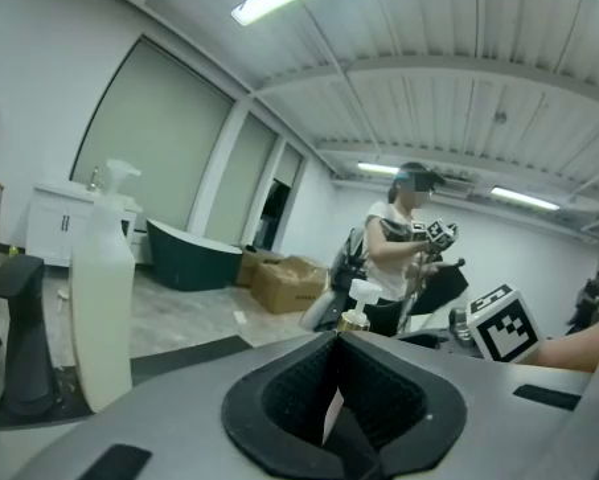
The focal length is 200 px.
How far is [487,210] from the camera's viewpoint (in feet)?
9.592

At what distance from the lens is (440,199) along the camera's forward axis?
341.3cm

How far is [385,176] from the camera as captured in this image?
415.2cm

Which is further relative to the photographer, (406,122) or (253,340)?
(406,122)

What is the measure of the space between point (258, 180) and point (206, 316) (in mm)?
2435

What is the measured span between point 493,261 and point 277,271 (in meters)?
4.199

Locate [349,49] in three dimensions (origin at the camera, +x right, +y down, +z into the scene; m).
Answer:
(0.436, -1.950, 1.516)

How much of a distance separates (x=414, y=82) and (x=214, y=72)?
254.2 cm

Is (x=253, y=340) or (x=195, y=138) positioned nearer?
(x=253, y=340)

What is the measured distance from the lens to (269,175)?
3451mm

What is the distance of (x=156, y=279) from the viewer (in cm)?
217.2

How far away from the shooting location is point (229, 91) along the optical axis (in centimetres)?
245.1

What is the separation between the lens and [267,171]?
3.469 meters

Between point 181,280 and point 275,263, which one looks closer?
point 181,280

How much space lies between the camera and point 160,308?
5.443 ft

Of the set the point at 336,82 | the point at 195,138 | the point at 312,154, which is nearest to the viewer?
the point at 336,82

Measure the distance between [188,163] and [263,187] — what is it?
4.302 feet

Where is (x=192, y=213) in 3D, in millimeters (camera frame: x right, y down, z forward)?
(-1514, -362, 2706)

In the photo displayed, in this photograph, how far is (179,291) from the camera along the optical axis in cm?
211.8

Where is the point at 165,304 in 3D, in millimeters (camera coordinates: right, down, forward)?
(-1299, 618, 1761)

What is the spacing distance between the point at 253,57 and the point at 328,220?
3.808m

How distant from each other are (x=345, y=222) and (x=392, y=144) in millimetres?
2212

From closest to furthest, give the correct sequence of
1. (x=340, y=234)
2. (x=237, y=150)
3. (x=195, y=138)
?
(x=195, y=138) → (x=237, y=150) → (x=340, y=234)
